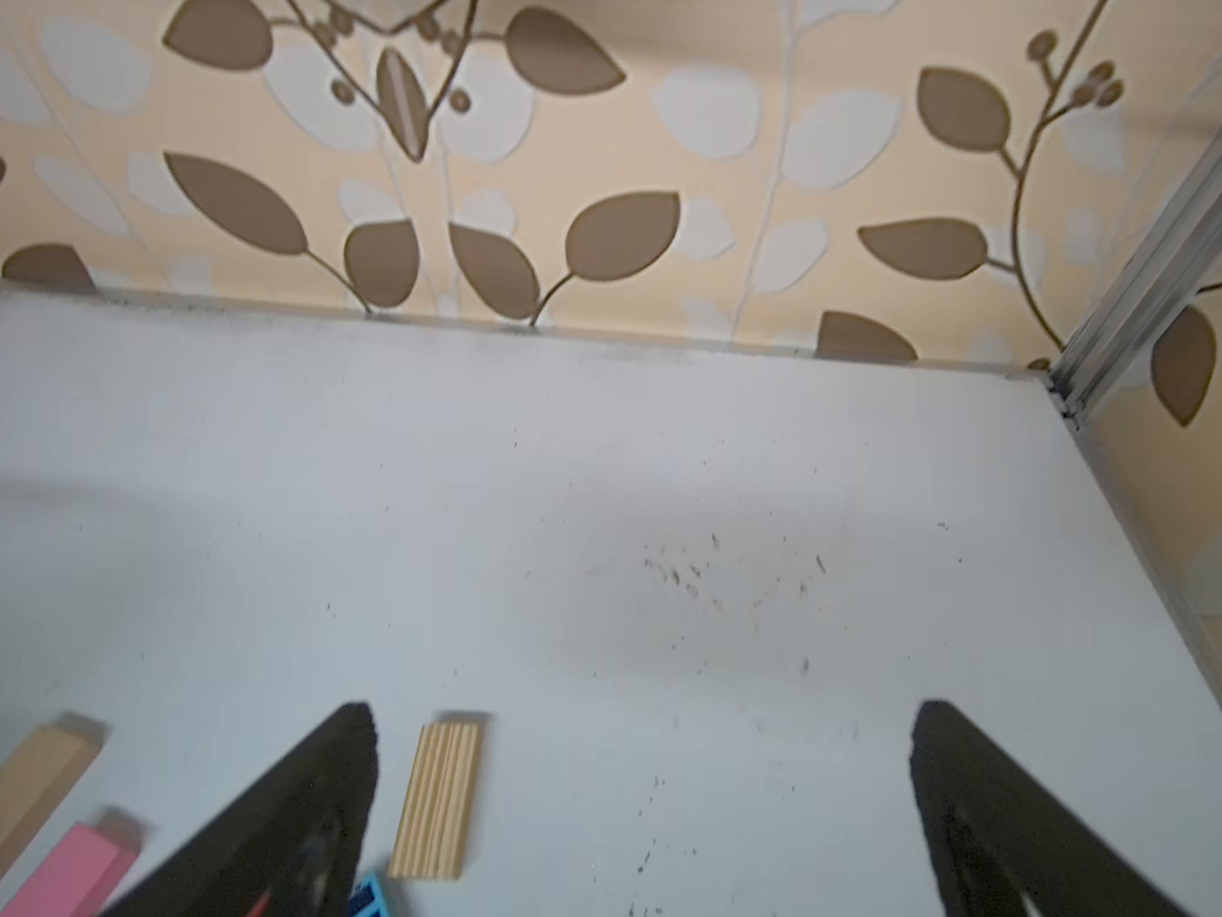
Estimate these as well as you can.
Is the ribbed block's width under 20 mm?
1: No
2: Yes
1
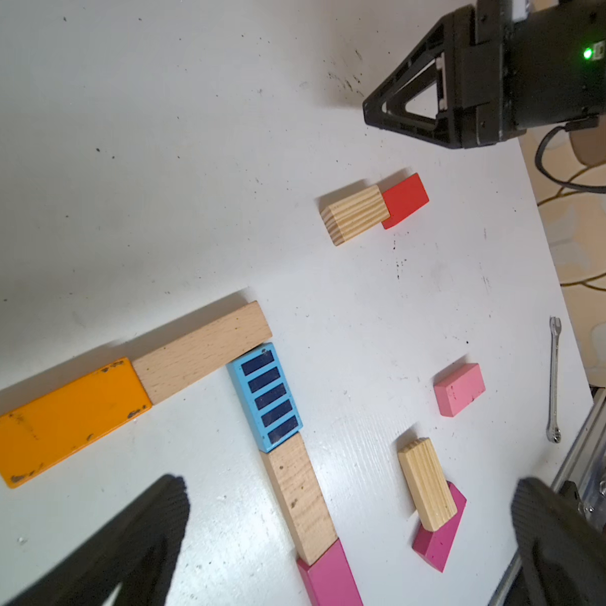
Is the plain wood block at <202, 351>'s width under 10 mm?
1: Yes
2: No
2
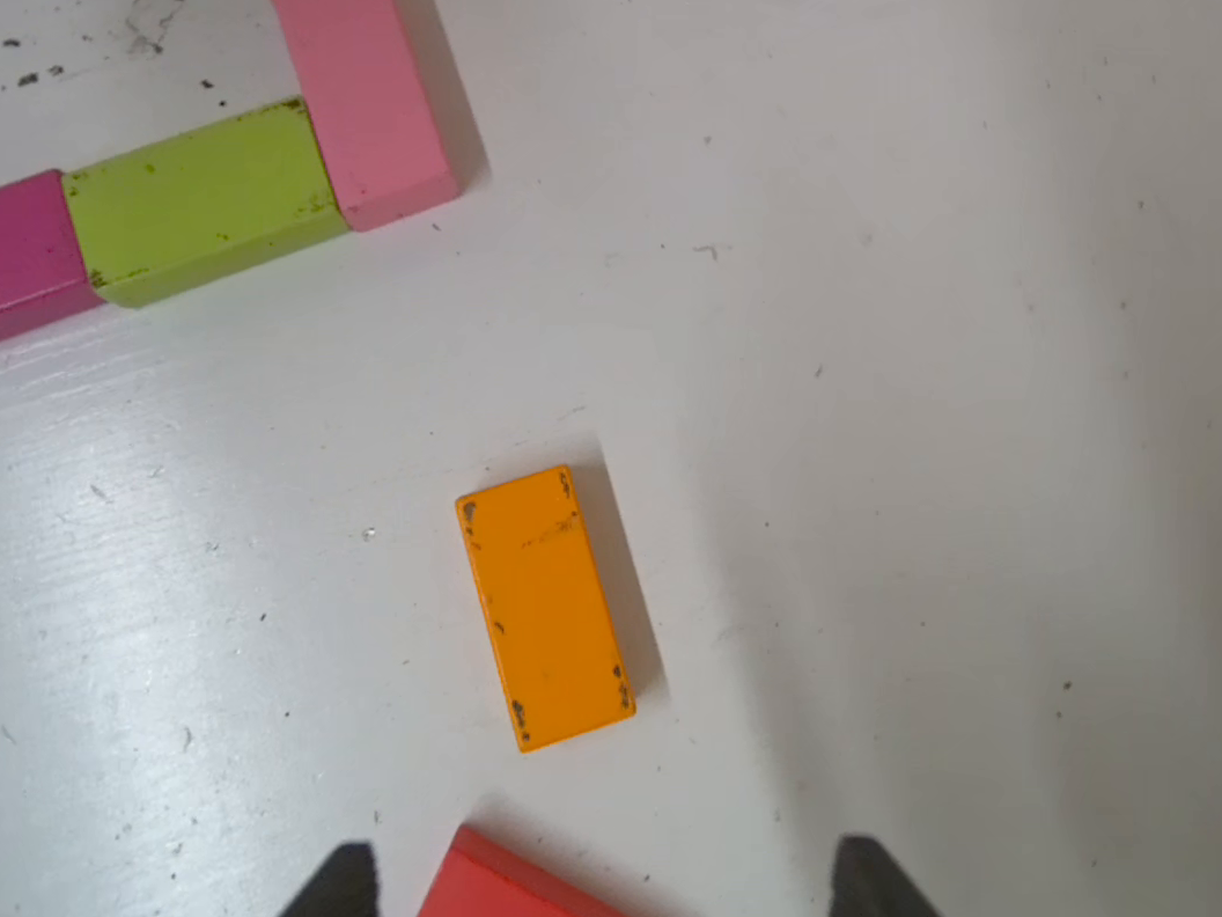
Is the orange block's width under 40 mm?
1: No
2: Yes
2
